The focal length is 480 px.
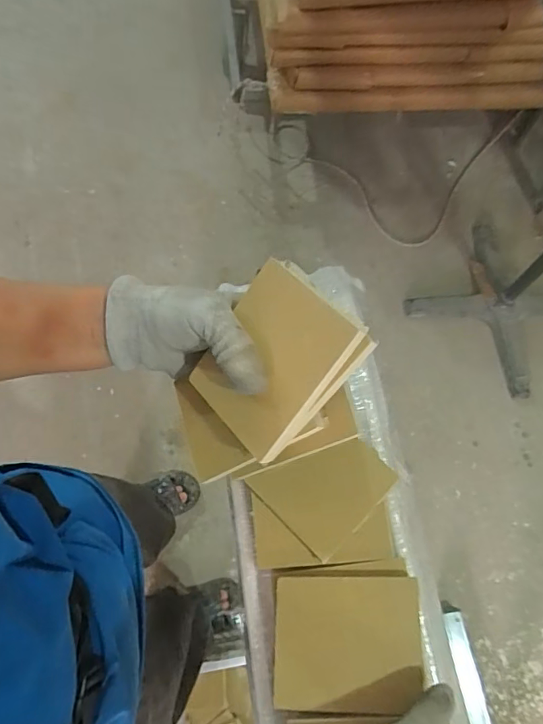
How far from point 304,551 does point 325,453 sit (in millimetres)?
73

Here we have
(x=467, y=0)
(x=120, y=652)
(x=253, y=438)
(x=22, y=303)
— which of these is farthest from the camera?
(x=467, y=0)

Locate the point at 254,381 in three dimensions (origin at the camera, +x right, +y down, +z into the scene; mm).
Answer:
(-10, 11, 279)

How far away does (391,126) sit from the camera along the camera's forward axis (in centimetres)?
156.1

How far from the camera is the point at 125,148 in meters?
1.532

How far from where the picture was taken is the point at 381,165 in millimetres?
1556

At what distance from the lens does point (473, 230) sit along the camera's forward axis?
56.88 inches

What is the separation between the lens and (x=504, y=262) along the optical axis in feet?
4.588

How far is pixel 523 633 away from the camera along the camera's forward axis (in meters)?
1.130

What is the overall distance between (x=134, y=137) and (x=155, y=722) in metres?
1.539

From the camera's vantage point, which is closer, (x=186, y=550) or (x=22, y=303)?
(x=22, y=303)

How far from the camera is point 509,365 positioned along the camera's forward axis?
1316mm

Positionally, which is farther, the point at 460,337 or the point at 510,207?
the point at 510,207

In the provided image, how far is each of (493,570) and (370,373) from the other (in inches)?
40.52

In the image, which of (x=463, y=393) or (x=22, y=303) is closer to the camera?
(x=22, y=303)

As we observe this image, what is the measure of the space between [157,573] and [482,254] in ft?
4.058

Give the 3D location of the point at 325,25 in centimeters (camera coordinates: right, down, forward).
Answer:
(12.8, -79.6, 114.4)

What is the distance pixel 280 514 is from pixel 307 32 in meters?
1.211

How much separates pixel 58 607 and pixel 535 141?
1.710 meters

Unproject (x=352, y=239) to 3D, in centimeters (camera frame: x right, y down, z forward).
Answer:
(25.0, -37.6, 149.0)

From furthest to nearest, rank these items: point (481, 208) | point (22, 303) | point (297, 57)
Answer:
point (481, 208) → point (297, 57) → point (22, 303)

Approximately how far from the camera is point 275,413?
283 millimetres

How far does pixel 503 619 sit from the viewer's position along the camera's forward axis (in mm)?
1141
